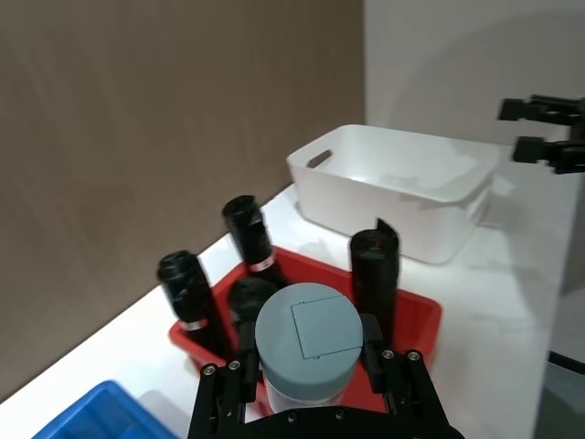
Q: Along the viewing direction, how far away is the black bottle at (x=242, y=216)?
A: 15.3 inches.
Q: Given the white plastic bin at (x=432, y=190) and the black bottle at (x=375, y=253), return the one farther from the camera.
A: The white plastic bin.
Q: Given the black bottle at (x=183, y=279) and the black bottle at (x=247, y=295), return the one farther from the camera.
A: The black bottle at (x=183, y=279).
